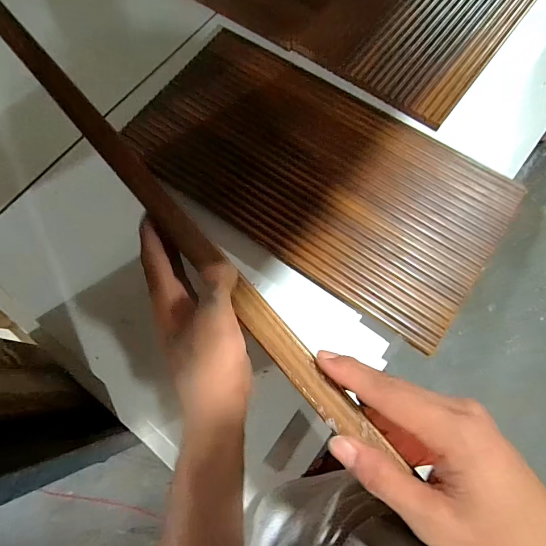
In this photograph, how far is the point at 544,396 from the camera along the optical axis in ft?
4.708

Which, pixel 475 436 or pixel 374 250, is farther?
pixel 374 250

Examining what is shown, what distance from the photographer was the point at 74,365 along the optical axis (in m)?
0.642

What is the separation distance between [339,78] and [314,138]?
0.575 feet

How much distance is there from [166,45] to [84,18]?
0.223 m

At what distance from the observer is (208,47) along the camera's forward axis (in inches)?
32.10

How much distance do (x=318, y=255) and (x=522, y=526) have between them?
0.510 meters

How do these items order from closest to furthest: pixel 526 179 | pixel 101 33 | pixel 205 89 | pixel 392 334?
pixel 392 334 < pixel 205 89 < pixel 101 33 < pixel 526 179

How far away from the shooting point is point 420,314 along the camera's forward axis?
611 mm

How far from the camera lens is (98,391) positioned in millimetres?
624

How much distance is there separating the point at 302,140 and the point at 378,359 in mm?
481

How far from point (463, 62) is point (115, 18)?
0.889m

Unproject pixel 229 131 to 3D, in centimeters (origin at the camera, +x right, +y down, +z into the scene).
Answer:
(-9.3, -30.3, 74.2)

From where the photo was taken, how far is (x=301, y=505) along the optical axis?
1.478ft

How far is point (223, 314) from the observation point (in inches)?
8.35

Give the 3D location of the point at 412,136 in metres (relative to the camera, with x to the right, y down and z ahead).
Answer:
(0.291, -0.284, 0.717)

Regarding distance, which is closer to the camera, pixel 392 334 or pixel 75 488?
pixel 392 334

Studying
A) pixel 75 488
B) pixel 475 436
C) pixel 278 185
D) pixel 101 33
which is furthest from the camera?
pixel 75 488

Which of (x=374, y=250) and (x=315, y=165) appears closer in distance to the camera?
(x=374, y=250)

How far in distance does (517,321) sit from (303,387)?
164.1 centimetres

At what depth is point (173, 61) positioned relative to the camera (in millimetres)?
823

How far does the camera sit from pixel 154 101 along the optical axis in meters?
0.766

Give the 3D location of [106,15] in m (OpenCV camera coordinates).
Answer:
(-0.445, -0.690, 0.925)
